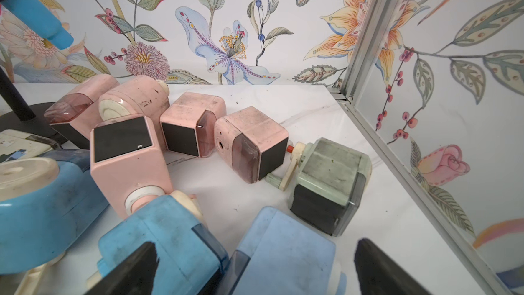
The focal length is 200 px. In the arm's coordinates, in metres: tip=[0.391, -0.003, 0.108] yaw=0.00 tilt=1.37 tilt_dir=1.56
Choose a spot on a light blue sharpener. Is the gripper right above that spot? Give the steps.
Light blue sharpener: at (279, 268)
Where the gripper would land: (250, 288)
Error right in the image ≈ 0.019 m
Error up in the image ≈ 0.011 m
Image right, in the arm's axes = (cos(yaw), sin(yaw)) = (cos(0.00), sin(0.00)) = (1.000, 0.000)
Image up, in the arm's axes = (-sin(yaw), cos(yaw)) = (0.000, 1.000)
Move = error right × image right + error up × image up = 0.019 × (1.000, 0.000) + 0.011 × (0.000, 1.000) = (0.019, 0.011) m
New position = tip + move = (0.391, -0.003) + (0.019, 0.011) = (0.410, 0.008) m
Distance to move = √(0.019² + 0.011²) = 0.022 m
Lined up (within 0.02 m)? 0.022 ≥ 0.02, so no
